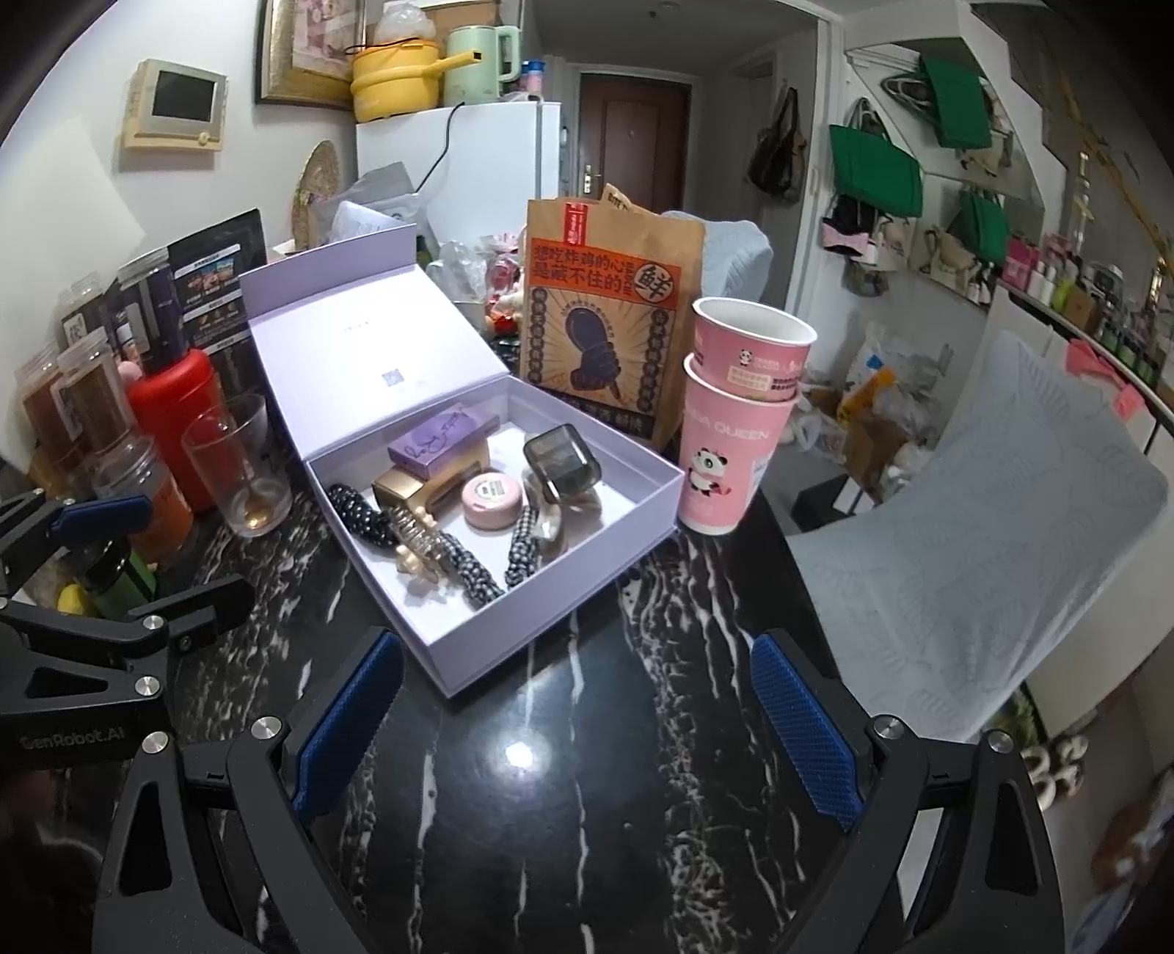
Query: camera fixed. does the box at (365, 349) move left or right to get centred horizontally?
Result: right
Query: To drag the box at (365, 349) across to the round pink compact, does it go up or down in the image?
Result: down
Query: Does the width of the round pink compact fall short of 10 centimeters? Write 1 for yes and 0 for no.
Result: 1
Query: Relative to the box at (365, 349), where is the purple case at (434, 442) along the camera's left/right, up/down and forward/back axes? In centimetres, please. Count left and up and forward as positive.
Result: (-9.7, -10.4, -4.9)
